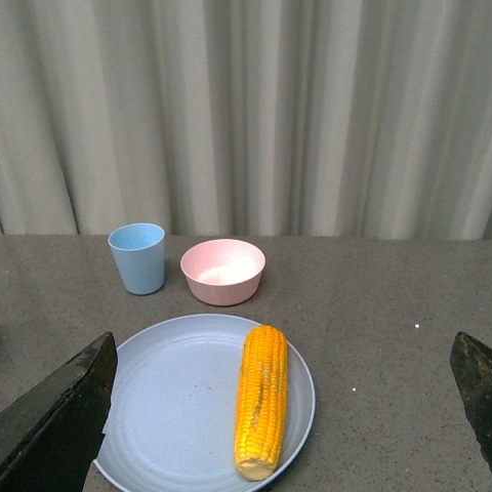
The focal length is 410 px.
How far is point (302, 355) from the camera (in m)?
0.485
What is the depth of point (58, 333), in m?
0.524
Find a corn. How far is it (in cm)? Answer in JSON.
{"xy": [260, 414], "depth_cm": 36.1}
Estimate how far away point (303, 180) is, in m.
0.727
